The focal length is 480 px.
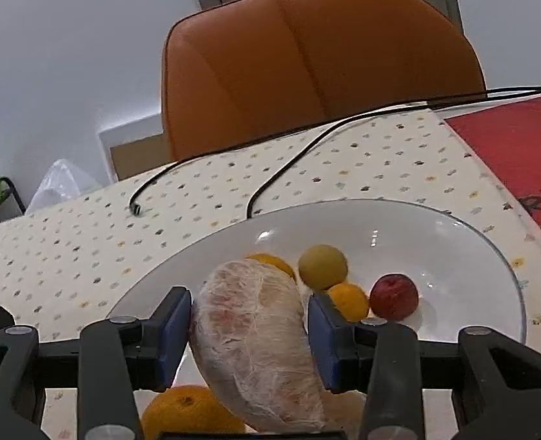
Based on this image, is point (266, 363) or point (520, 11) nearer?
point (266, 363)

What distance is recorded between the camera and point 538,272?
23.1 cm

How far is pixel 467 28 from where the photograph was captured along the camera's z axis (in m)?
1.53

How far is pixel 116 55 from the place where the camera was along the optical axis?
5.329 ft

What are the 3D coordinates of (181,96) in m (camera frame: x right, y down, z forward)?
(-0.112, -0.155, 0.588)

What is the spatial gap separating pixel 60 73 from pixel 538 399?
1877mm

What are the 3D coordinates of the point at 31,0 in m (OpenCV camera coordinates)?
(-0.890, -0.805, 1.503)

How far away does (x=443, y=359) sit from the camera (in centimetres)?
8.9

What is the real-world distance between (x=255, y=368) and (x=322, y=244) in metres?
0.18

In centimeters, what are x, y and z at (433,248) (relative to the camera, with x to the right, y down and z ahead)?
(8.6, 1.6, 24.6)

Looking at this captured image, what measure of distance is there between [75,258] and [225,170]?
0.581 feet

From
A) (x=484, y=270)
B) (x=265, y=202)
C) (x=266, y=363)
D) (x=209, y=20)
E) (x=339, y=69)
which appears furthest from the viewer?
(x=339, y=69)

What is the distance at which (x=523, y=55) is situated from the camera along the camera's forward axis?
3.892ft

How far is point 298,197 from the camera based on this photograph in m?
0.40

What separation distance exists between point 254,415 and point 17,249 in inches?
18.11

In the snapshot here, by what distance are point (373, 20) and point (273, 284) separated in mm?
633

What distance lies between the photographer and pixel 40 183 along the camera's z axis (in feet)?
5.51

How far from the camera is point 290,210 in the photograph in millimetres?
303

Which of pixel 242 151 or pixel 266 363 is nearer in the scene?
pixel 266 363

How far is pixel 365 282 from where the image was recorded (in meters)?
0.27

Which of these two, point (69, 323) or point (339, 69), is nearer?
point (69, 323)

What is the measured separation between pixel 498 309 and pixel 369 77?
0.56m

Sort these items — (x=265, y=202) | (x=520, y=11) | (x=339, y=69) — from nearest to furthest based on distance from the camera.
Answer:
(x=265, y=202), (x=339, y=69), (x=520, y=11)
